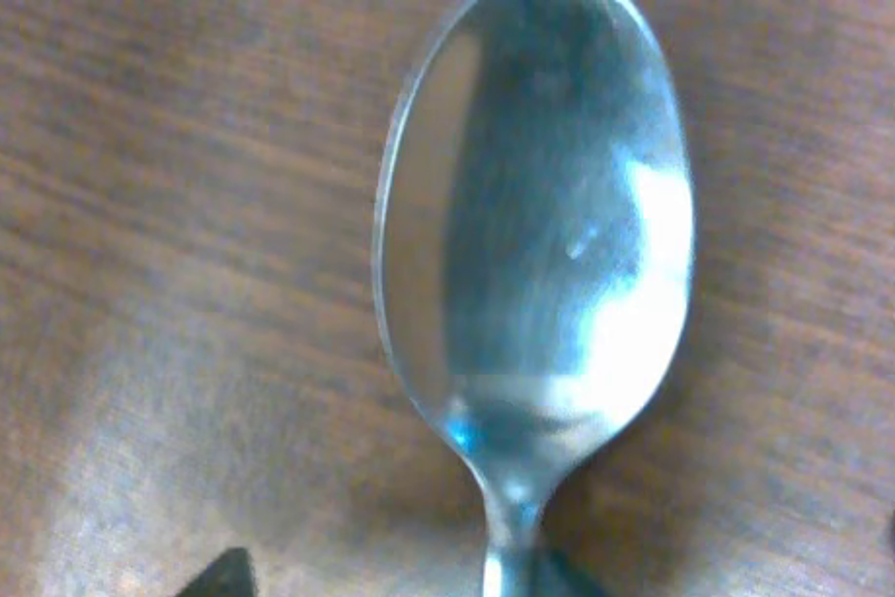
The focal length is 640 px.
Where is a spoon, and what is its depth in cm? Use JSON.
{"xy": [535, 227], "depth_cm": 8.3}
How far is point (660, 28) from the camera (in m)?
0.088
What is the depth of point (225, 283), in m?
0.104
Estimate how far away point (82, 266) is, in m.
0.109
